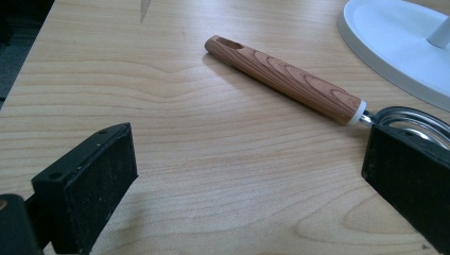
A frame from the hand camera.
- Measure longest side of the brown wooden handle.
- 12.0 cm.
- gripper aperture needed for the brown wooden handle?
- 1.9 cm.
- please estimate depth for the brown wooden handle
- 15.4 cm.
